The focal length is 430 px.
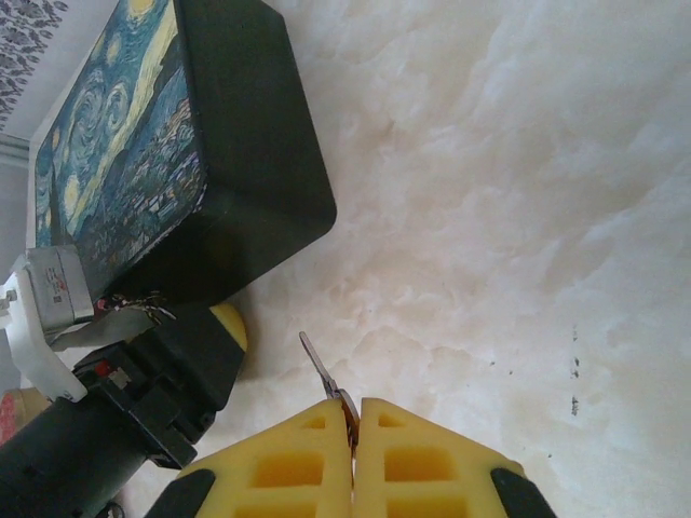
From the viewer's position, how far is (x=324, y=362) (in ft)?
0.786

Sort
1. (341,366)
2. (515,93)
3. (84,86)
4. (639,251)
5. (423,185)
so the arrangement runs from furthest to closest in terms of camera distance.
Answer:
1. (84,86)
2. (341,366)
3. (423,185)
4. (515,93)
5. (639,251)

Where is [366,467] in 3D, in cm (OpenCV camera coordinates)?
(0.3, 3.1, 6.4)

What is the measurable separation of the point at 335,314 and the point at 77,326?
0.141 meters

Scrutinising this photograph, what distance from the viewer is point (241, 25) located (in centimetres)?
24.3

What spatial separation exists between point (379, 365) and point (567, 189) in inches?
4.61

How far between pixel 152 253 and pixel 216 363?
74 mm

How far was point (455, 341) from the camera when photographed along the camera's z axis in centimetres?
18.9

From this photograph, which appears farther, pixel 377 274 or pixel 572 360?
pixel 377 274

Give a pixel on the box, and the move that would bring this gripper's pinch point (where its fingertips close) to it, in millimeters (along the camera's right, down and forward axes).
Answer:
(248, 162), offset (-46, -83, 106)

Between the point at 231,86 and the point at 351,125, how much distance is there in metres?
0.068

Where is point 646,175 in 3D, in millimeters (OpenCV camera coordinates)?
(106, -31, 148)

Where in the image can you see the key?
(321, 369)

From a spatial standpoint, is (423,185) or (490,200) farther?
(423,185)

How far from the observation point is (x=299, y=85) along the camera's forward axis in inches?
10.59

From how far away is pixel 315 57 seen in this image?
0.267 metres

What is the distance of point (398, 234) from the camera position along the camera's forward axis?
214 millimetres

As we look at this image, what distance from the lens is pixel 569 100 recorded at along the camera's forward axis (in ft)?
0.545

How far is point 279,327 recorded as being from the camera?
26.7 cm
